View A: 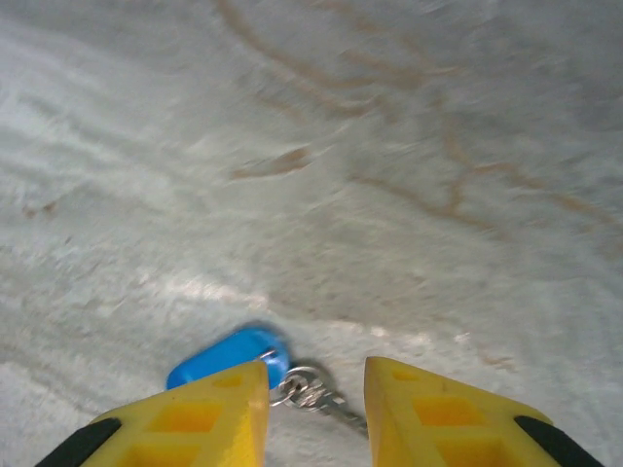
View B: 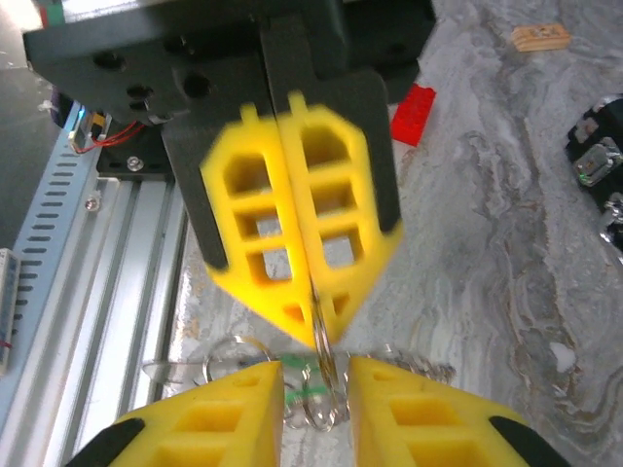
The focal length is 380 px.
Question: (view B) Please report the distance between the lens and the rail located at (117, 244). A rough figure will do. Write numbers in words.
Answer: Twelve inches

